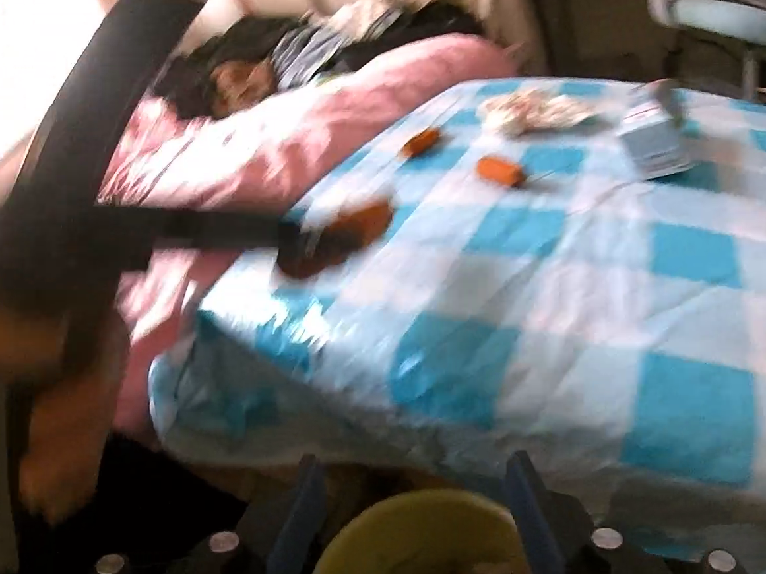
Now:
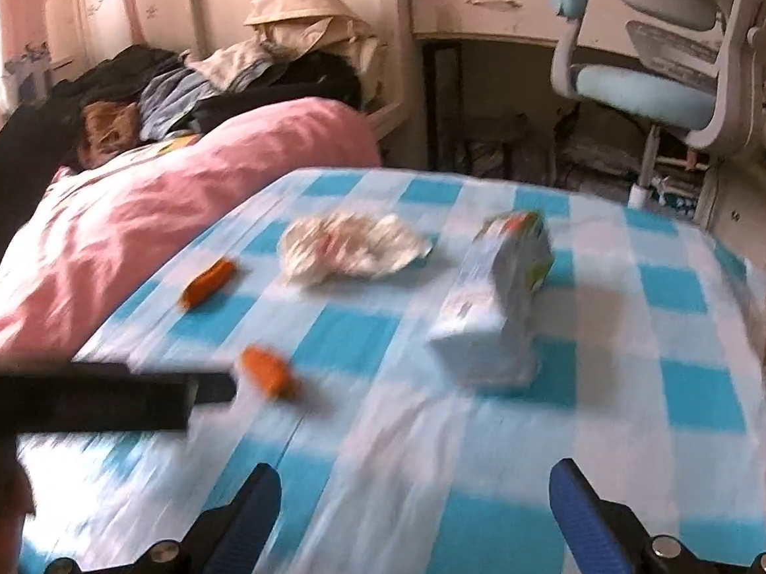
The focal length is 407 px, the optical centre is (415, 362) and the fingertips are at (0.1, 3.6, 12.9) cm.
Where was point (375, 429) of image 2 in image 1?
[591, 196]
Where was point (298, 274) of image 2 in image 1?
[505, 125]
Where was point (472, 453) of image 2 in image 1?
[661, 206]
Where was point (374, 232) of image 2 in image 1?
[554, 101]
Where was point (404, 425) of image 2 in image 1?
[611, 194]
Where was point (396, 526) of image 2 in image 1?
[623, 238]
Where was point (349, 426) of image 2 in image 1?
[572, 195]
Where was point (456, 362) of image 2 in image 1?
[640, 154]
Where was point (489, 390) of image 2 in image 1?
[664, 180]
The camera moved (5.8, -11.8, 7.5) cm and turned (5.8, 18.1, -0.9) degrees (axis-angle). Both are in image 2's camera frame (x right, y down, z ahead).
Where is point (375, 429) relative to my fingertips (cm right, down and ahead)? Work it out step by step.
Match in image 1: (591, 196)
Lens distortion: too large to triangulate
Depth ≈ 19.9 cm
Right of the camera = (x - centre x) · depth / focal length = (375 - 415) · 19.9 / 407 = -2.0 cm
Down from the camera = (y - centre y) · depth / focal length = (429 - 362) · 19.9 / 407 = 3.3 cm
Offset = (right, down, depth) - fingertips = (-2.0, 3.3, 19.9) - (0.1, 3.6, 12.9) = (-2.1, -0.3, 7.0) cm
Would closing now pinch that exact spot? no
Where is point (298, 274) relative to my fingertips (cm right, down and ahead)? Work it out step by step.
Match in image 1: (505, 125)
Lens distortion: too large to triangulate
Depth ≈ 26.7 cm
Right of the camera ≈ -8.0 cm
Down from the camera ≈ -6.0 cm
Offset = (right, down, depth) - fingertips = (-8.0, -6.0, 26.7) - (0.1, 3.6, 12.9) = (-8.1, -9.6, 13.8) cm
Would closing now pinch that exact spot? no
